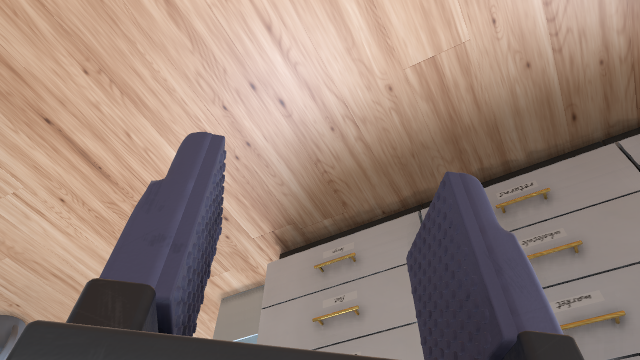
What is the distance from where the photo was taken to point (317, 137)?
130.8 cm

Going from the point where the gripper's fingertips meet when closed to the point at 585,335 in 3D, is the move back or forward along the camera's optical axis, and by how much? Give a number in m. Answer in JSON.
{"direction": "forward", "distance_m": 0.757}

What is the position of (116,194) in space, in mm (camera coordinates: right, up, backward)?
(-681, -49, -1463)

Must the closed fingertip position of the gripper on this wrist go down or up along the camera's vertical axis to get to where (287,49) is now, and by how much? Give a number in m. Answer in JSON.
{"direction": "up", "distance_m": 0.346}

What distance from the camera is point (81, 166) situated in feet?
4.557

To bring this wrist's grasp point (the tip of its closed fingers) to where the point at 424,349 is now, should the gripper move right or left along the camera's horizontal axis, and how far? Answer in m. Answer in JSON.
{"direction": "right", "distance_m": 0.027}

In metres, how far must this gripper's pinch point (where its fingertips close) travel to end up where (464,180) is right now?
0.040

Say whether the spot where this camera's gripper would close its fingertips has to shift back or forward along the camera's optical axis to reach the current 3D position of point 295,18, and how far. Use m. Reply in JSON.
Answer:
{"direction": "forward", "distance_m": 0.953}

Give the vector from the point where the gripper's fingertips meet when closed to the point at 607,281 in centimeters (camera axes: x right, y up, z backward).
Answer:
(61.8, -21.2, -81.1)

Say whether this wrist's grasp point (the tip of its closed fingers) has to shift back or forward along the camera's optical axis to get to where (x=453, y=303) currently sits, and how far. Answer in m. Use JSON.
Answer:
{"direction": "back", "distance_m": 0.026}

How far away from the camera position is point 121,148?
1342mm

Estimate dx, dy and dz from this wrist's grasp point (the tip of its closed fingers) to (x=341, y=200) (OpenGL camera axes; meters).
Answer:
(0.070, -0.062, -1.336)

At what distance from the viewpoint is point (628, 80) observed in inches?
46.40

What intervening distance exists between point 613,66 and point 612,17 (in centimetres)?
14.0

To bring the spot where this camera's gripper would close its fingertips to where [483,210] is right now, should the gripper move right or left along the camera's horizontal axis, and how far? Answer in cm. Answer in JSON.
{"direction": "right", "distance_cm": 3.9}

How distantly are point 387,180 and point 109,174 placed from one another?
896 mm

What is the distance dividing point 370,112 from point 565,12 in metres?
0.536

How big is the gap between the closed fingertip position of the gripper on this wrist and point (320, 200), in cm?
133.8

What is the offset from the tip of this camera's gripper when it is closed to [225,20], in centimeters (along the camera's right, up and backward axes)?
(-23.7, 40.4, -95.9)

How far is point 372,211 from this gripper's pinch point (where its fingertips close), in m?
1.381
